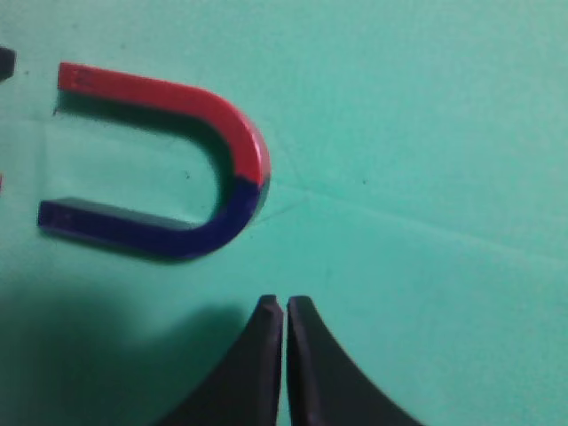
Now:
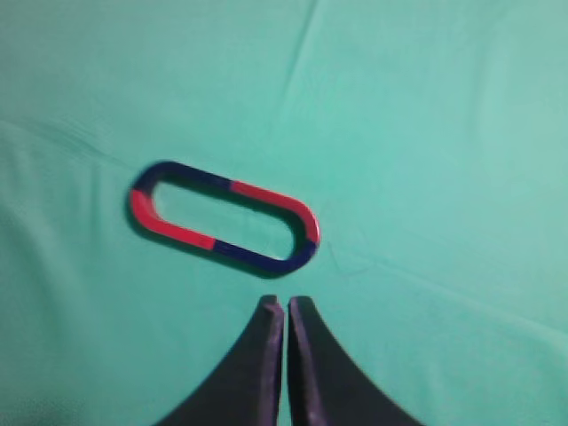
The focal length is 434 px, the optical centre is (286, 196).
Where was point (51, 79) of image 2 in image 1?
out of view
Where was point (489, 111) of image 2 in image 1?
out of view
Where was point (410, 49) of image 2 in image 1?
out of view
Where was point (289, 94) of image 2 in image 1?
out of view
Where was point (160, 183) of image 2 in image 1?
out of view
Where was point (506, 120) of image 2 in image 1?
out of view
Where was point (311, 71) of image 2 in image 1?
out of view
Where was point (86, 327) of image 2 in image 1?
out of view
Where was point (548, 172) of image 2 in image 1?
out of view
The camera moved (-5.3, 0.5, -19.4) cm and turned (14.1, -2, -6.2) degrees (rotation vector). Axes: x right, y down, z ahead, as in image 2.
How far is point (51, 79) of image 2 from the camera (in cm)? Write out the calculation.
In image 1: out of view, so can't triangulate
Depth by eye ≈ 46.8 cm
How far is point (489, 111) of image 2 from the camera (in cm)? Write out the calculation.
In image 1: out of view, so can't triangulate
Depth by eye ≈ 40.8 cm
